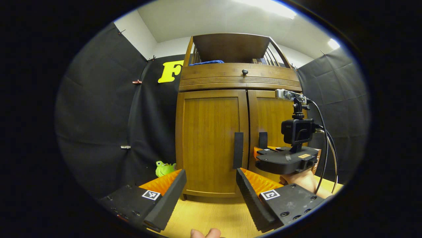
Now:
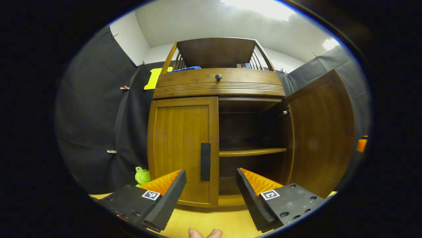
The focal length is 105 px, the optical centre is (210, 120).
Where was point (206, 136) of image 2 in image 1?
[237, 126]
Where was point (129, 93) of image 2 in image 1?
[142, 87]
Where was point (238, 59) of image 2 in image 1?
[253, 54]
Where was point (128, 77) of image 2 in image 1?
[139, 71]
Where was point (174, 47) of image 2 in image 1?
[191, 41]
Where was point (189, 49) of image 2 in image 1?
[206, 44]
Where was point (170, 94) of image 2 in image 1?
[198, 86]
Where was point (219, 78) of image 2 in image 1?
[245, 72]
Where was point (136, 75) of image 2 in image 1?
[148, 69]
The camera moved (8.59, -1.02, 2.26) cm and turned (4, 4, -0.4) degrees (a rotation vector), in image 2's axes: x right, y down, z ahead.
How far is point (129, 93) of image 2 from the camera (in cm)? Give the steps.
Match in image 1: (142, 87)
Lens distortion: too large to triangulate
Depth by eye ≈ 83.0 cm
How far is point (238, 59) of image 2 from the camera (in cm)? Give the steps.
Match in image 1: (253, 54)
Lens distortion: too large to triangulate
Depth by eye ≈ 71.5 cm
